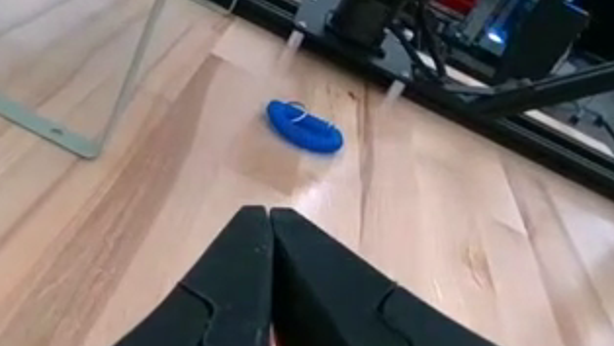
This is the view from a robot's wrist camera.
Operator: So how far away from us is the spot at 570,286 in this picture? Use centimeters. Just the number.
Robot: 46.9
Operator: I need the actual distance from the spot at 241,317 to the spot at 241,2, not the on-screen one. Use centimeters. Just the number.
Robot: 56.9
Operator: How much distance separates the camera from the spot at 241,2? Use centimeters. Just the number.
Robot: 60.5
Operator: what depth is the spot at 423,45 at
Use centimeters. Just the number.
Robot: 65.3
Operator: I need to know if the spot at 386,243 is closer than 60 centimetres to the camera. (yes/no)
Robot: Yes
